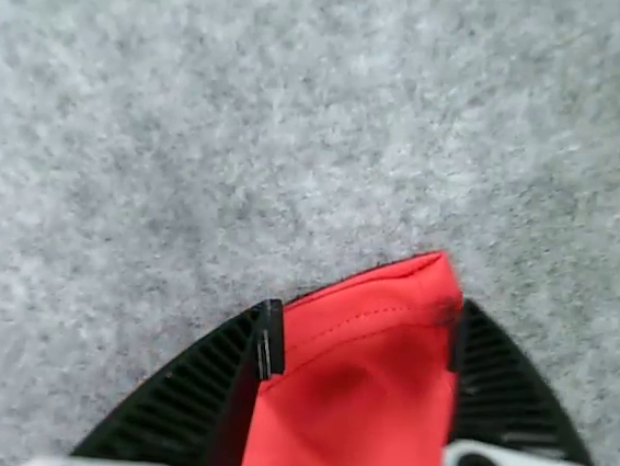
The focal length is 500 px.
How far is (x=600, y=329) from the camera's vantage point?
13.5 centimetres

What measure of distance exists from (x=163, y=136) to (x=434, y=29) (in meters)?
0.06

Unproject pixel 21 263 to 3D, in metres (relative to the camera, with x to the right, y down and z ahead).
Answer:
(-0.071, 0.008, 0.123)

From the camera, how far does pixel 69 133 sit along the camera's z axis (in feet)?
0.35

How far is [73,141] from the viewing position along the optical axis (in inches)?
4.29

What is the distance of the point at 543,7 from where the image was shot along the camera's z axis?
100 millimetres

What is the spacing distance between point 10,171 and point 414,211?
93mm

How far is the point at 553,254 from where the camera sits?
12.5cm

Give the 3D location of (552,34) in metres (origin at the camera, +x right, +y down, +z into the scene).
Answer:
(0.049, -0.040, 0.102)

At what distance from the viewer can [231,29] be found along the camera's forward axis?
10.0 cm

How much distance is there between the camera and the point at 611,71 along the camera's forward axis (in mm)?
105

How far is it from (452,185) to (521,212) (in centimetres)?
1.8

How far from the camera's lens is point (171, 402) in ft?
0.30

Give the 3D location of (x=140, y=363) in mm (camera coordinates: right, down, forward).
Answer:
(-47, 36, 138)

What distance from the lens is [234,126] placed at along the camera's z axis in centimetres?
10.8

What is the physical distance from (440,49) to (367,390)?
8.5 cm

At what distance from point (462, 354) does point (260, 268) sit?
5.1cm

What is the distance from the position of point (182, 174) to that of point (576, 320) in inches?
4.26

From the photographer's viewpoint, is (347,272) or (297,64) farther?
(347,272)

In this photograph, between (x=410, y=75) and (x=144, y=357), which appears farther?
(x=144, y=357)
